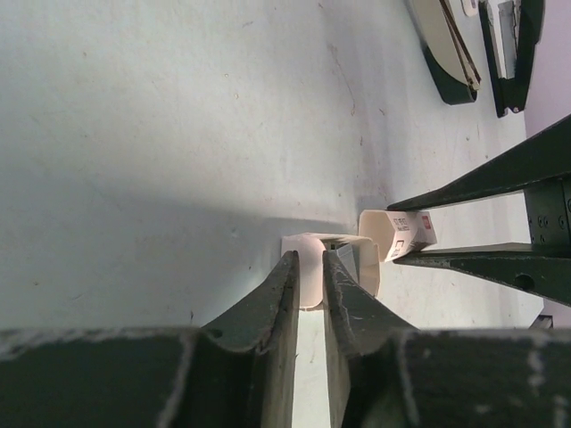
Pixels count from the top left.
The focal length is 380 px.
| pixel column 307, row 300 distance to camera | 0.154 m |
| pixel column 338, row 111 z distance from camera | 0.207 m |
| farther from camera (pixel column 104, row 34 vs pixel column 431, row 162) | pixel column 431, row 162 |
| less depth (pixel column 325, row 60 vs pixel column 163, row 89) | pixel column 163, row 89 |
